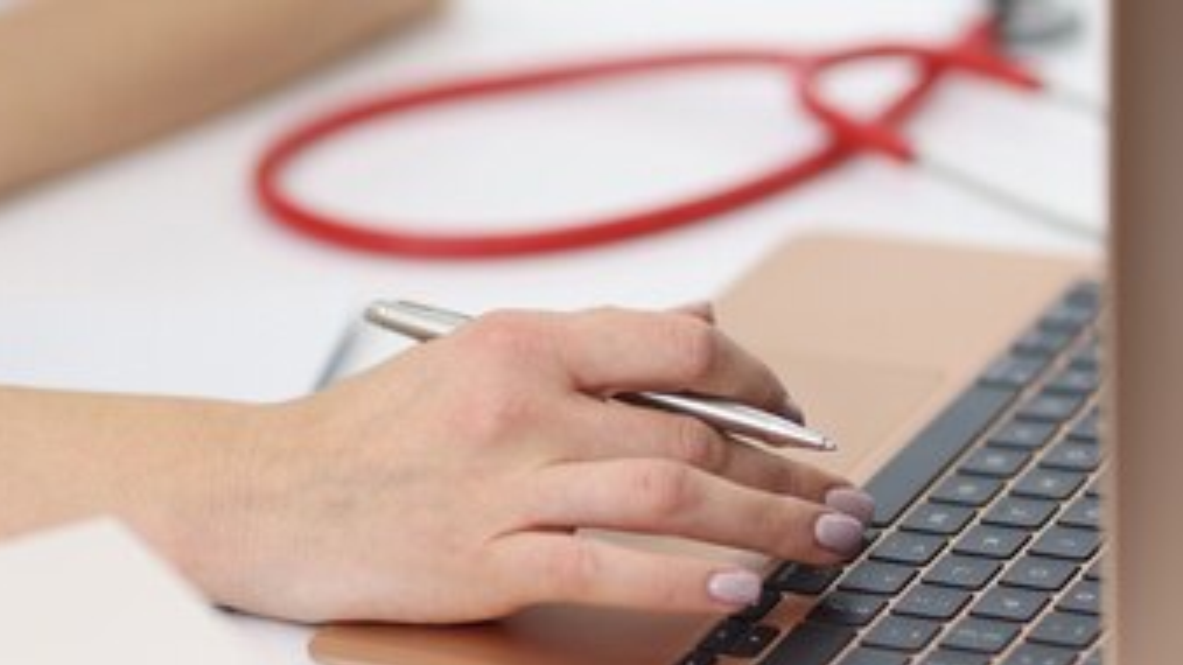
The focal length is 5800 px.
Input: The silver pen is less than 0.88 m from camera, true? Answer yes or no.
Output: no
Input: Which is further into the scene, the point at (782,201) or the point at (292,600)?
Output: the point at (782,201)
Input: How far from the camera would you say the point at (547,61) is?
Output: 2.15 m
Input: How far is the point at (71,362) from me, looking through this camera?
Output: 1.83 m
